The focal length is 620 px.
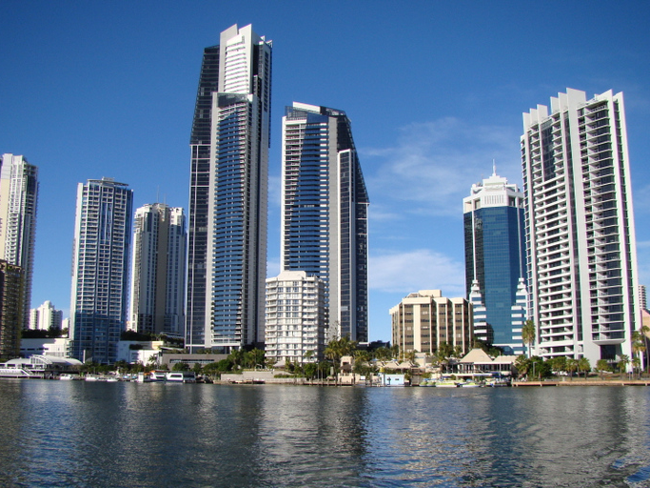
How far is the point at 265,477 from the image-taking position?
132ft

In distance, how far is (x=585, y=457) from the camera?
153 ft

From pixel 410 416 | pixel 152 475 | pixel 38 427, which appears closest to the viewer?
pixel 152 475

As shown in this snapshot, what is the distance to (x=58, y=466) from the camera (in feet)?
143

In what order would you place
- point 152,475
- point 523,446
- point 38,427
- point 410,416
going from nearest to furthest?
point 152,475 < point 523,446 < point 38,427 < point 410,416

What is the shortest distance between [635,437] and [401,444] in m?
21.9

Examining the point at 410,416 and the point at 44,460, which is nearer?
the point at 44,460

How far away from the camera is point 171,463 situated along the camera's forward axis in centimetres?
4479

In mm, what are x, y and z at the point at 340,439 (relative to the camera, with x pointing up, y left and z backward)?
(-17819, -1379, -56738)

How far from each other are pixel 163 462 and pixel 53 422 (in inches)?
1252

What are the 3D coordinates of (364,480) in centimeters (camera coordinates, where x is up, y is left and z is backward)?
(-1495, -252, -3941)

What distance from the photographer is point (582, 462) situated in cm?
4479

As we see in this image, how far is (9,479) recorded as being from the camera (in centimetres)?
3899

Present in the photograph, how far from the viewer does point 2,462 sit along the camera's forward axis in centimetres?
4444

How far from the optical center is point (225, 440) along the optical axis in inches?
2203

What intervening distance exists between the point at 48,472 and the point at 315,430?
28.8m

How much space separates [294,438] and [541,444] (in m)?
21.6

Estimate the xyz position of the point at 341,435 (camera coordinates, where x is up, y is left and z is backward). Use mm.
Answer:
(-18401, -1551, -60053)

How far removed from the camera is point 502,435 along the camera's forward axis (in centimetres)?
5942

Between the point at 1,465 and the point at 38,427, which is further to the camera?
the point at 38,427

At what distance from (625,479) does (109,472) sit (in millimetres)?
33623

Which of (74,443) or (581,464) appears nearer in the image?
(581,464)

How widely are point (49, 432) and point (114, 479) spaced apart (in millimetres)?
26201
